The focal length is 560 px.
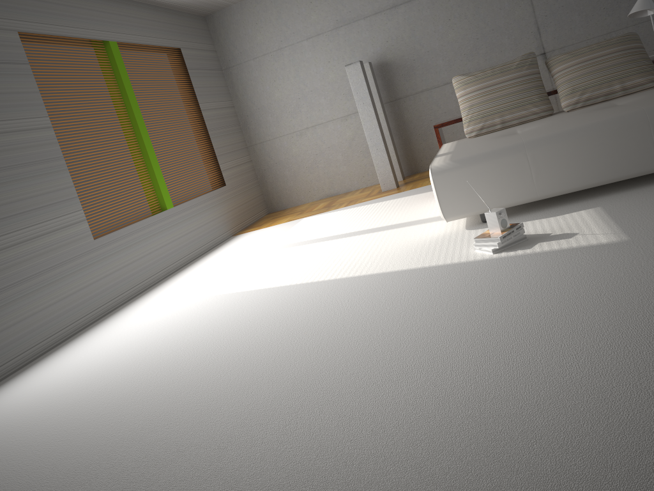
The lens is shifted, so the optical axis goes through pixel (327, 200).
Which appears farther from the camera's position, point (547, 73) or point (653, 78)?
point (547, 73)

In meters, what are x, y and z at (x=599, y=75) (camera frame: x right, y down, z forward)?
(2.32, -1.06, 4.80)

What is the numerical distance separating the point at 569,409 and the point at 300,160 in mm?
7093

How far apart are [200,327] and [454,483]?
2.53 meters

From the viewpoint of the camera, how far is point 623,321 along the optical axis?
2100 millimetres

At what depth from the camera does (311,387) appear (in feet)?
7.74

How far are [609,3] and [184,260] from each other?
19.9 ft

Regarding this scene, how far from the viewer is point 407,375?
7.23ft

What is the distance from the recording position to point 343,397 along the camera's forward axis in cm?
218

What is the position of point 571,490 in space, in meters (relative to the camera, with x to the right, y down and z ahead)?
(0.59, 0.70, 1.37)

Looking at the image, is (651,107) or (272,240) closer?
(651,107)

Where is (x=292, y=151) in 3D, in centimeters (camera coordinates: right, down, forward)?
(-53, -75, 858)

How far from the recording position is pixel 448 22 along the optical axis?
762 centimetres

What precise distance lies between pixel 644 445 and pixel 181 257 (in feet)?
18.0

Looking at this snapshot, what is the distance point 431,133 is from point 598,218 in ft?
15.3

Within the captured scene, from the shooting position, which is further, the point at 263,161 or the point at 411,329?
the point at 263,161

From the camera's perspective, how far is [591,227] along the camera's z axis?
3303mm

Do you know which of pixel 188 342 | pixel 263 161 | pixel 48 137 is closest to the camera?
pixel 188 342

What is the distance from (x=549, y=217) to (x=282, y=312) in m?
1.88

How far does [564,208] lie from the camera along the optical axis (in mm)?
3899

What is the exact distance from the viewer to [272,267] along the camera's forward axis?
4900mm

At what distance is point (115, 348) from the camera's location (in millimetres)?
3897

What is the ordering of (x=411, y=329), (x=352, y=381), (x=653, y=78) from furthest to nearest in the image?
(x=653, y=78), (x=411, y=329), (x=352, y=381)
